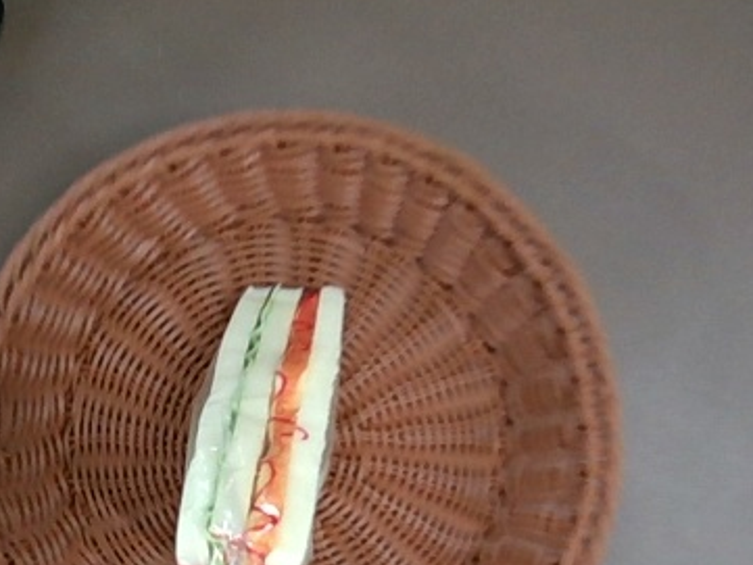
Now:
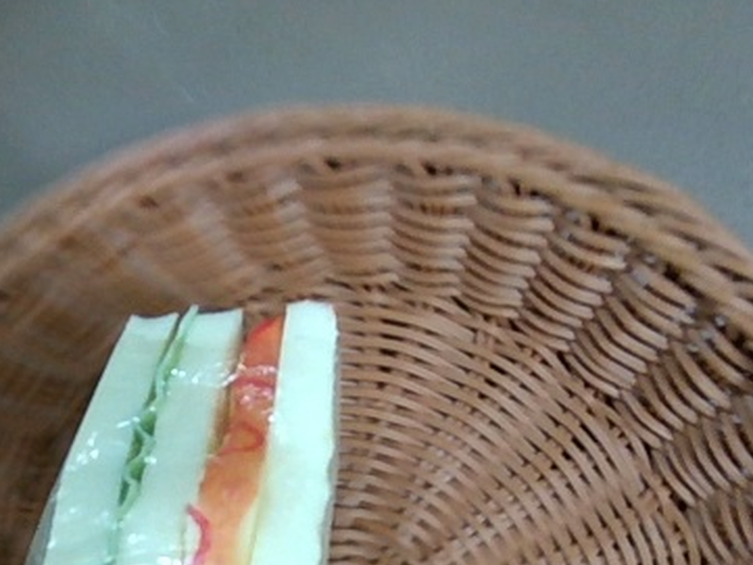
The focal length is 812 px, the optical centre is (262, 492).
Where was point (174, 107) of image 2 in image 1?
[171, 102]
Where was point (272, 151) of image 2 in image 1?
[246, 136]
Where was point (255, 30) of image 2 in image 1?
[223, 52]
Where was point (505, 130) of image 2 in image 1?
[379, 126]
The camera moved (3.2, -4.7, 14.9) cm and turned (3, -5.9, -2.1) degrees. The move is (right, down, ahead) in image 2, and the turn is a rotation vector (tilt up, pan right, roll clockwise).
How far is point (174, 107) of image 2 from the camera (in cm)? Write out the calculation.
Match in image 1: (171, 102)
Lens distortion: small
Corrected for the turn = (171, 102) rotated by (-3, 5.9, 2.1) degrees = (269, 154)
Disparity in x = 269 - 174 = 95 px
Pixels from centre = 269 - 262 = 7 px
Depth = (focal length * move right - pixels from centre * move ahead) / disparity = (812 * 3.2 - 7 * 14.9) / 95 = (2598.4 - 104.3) / 95 = 2494.1 / 95 = 26.3 cm
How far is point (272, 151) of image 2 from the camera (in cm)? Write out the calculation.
Match in image 1: (246, 136)
Lens distortion: small
Corrected for the turn = (246, 136) rotated by (-3, 5.9, 2.1) degrees = (341, 185)
Disparity in x = 341 - 272 = 69 px
Pixels from centre = 341 - 262 = 79 px
Depth = (focal length * move right - pixels from centre * move ahead) / disparity = (812 * 3.2 - 79 * 14.9) / 69 = (2598.4 - 1177.1) / 69 = 1421.3 / 69 = 20.6 cm
